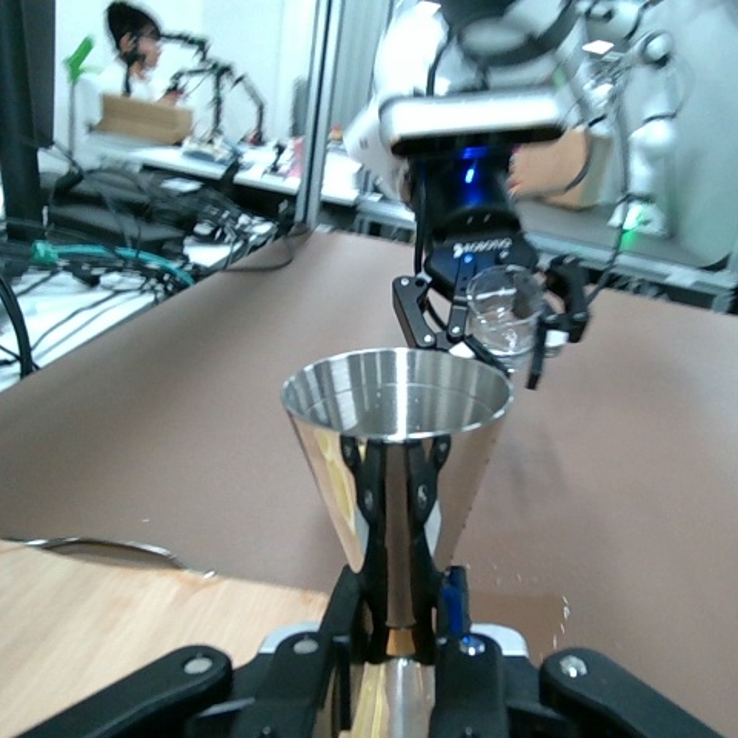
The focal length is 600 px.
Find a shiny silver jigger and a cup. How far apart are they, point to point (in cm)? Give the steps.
Shiny silver jigger: pixel (395, 423), depth ≈ 15.1 cm
Cup: pixel (505, 295), depth ≈ 37.5 cm
Offset in the image plane ≈ 8.1 cm
Depth offset = 37.5 - 15.1 = 22.4 cm
Distance = √(offset in the image plane² + depth offset²) = √(8.1² + 22.4²) = 23.8 cm
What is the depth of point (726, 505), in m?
0.525
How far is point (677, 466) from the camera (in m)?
0.576
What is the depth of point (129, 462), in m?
0.417
